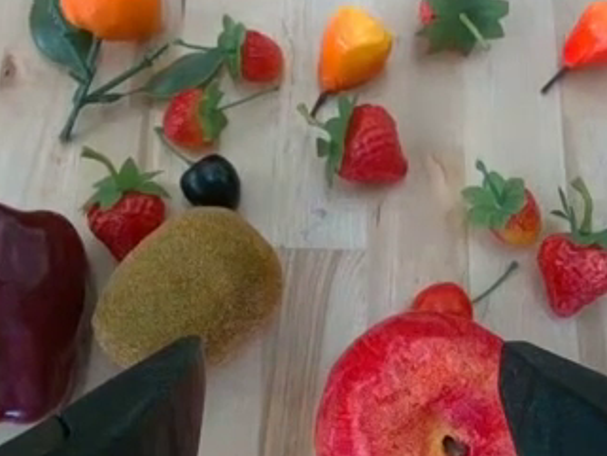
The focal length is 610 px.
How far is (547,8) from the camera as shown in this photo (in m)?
0.290

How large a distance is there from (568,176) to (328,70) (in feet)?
0.377

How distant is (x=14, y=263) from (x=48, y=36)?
13.1 centimetres

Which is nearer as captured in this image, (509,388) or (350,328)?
(509,388)

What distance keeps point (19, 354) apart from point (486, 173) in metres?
0.194

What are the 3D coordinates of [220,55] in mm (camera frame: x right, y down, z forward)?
(-38, -78, 281)

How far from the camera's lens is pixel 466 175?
27.1 centimetres

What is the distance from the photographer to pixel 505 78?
0.282 m

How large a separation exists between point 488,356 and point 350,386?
0.143 ft

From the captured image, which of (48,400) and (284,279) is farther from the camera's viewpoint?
(284,279)

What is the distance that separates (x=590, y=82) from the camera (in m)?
0.280

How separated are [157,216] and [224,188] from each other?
0.030 meters

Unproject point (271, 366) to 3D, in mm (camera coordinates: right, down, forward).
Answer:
(-13, 58, 253)

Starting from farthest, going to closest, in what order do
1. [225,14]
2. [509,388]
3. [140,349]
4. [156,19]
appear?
[225,14] → [156,19] → [140,349] → [509,388]

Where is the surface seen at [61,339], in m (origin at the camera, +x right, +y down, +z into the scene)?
(-0.089, 0.041, 0.221)

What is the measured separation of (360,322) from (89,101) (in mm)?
159

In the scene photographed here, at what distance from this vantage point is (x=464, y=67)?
11.18 inches

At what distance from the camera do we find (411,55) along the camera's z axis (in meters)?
0.286

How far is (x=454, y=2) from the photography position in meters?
0.263

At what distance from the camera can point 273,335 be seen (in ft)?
0.839

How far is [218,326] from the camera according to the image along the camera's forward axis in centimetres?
21.3

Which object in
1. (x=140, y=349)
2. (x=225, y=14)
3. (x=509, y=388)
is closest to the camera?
(x=509, y=388)

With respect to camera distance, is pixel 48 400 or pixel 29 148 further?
pixel 29 148
